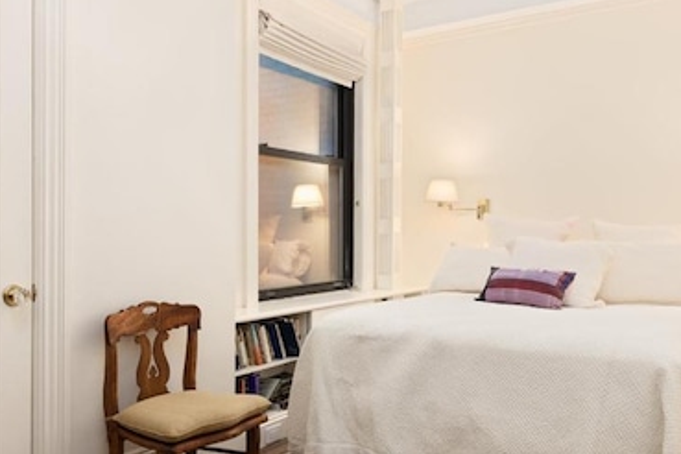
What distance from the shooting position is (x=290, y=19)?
12.7 ft

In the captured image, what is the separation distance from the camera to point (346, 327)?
2.81 metres

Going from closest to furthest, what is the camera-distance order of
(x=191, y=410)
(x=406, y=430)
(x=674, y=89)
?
(x=191, y=410)
(x=406, y=430)
(x=674, y=89)

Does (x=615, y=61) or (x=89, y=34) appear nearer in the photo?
(x=89, y=34)

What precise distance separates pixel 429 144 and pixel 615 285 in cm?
187

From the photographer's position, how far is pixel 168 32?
8.60 ft

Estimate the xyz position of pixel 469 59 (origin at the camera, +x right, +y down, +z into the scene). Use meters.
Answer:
(0.91, -1.17, 4.67)

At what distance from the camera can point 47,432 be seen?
2139mm

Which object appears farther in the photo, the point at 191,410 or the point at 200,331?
the point at 200,331

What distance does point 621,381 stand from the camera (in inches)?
82.6

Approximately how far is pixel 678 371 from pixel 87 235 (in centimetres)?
200

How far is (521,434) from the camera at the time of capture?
2.26 m

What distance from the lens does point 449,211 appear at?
187 inches

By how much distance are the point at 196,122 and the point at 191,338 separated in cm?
88

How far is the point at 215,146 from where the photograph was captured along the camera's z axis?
2.81m

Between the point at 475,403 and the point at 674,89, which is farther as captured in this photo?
the point at 674,89

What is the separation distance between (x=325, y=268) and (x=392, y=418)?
188cm

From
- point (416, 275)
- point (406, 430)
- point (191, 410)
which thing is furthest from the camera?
point (416, 275)

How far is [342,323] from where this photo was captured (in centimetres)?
285

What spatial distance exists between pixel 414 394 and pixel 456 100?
2.74 m

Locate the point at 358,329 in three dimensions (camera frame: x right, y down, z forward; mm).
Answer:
(79, 439, 2769)

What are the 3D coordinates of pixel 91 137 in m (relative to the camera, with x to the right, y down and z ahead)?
(-0.86, -0.31, 2.30)

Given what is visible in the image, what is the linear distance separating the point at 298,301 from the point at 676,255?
2065 mm
